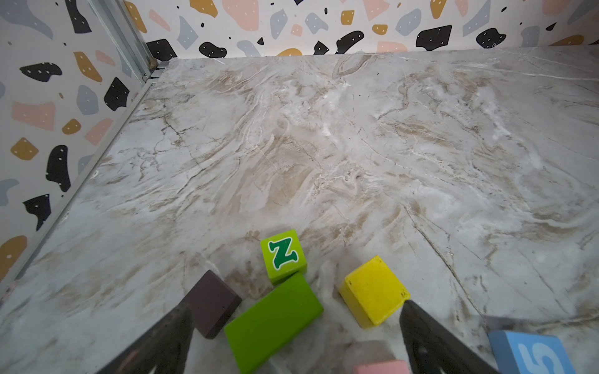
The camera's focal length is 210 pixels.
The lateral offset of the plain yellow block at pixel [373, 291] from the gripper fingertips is 46 mm right.
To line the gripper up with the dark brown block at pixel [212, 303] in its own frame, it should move 56 mm left and 35 mm down.
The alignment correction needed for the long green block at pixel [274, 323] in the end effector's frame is 14 mm left and 39 mm down.
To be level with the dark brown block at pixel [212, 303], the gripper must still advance 32 mm.
